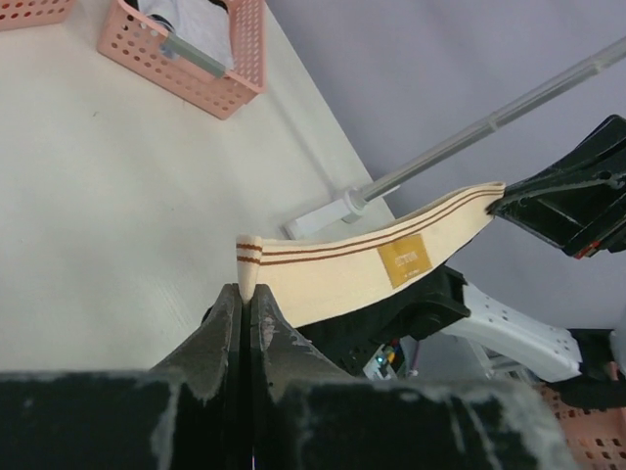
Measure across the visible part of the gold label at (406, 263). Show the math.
Physical span ≈ 2.3 cm
Edges: (398, 240), (412, 278)
Apparent span = sqrt((412 - 398)^2 + (278 - 240)^2) = 40 px
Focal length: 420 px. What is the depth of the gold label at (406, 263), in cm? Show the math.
Distance = focal length * physical span / apparent span = 420 * 2.3 / 40 = 24.1 cm
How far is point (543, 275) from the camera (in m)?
0.748
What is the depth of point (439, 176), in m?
0.802
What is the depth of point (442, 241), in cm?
27.7
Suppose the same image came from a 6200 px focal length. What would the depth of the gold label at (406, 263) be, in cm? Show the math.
Distance = focal length * physical span / apparent span = 6200 * 2.3 / 40 = 356.5 cm
